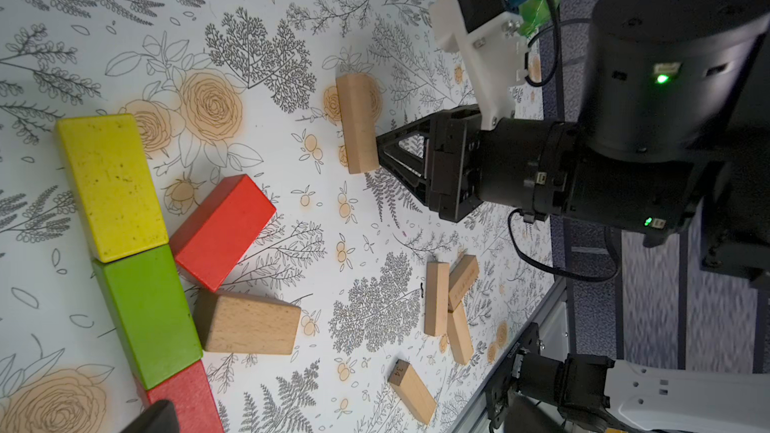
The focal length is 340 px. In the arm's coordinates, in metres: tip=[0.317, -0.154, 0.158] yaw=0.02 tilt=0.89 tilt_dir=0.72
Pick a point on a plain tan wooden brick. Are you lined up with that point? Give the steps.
Plain tan wooden brick: at (242, 323)
Where the gripper would land, going straight down: (191, 335)
Gap right in the picture: about 0.029 m
Gap up in the picture: about 0.001 m
Picture right, in the arm's axes = (cos(yaw), sin(yaw)) = (cos(0.02), sin(0.02)) = (1.000, 0.020)
Picture up, in the arm's axes = (-sin(yaw), cos(yaw)) = (-0.020, 1.000)
Move = gap right * picture right + gap up * picture up = 0.029 * (1.000, 0.020) + 0.001 * (-0.020, 1.000) = (0.029, 0.002) m
New position = tip + move = (0.317, -0.154) + (0.029, 0.002) = (0.346, -0.152) m
Length of the move = sqrt(0.029^2 + 0.002^2) = 0.029 m
Lined up (within 0.02 m)? 0.029 >= 0.02, so no
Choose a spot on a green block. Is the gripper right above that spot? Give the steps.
Green block: at (138, 282)
Where the gripper would land, going straight down: (191, 335)
Gap right in the picture: about -0.025 m
Gap up in the picture: about 0.029 m
Picture right, in the arm's axes = (cos(yaw), sin(yaw)) = (cos(0.02), sin(0.02)) = (1.000, 0.020)
Picture up, in the arm's axes = (-sin(yaw), cos(yaw)) = (-0.020, 1.000)
Move = gap right * picture right + gap up * picture up = -0.025 * (1.000, 0.020) + 0.029 * (-0.020, 1.000) = (-0.026, 0.029) m
New position = tip + move = (0.317, -0.154) + (-0.026, 0.029) = (0.291, -0.125) m
Length of the move = sqrt((-0.026)^2 + 0.029^2) = 0.039 m
Lined up (within 0.02 m)? 0.039 >= 0.02, so no
